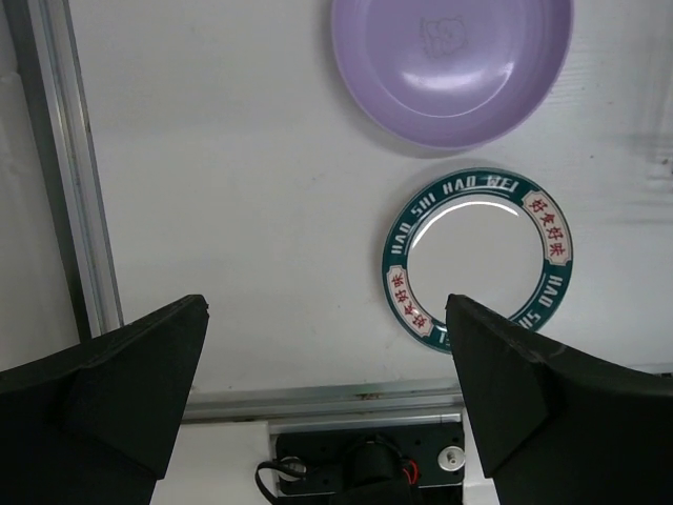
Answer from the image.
[request] If someone blew on the plain lavender round plate at (449,74) from the side facing the middle of the photo, which way would it drift in the image, right or left?
[reply] right
[request] Suppose the picture is shown in a mirror. Does the metal strip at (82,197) then appear on the right?
[reply] yes
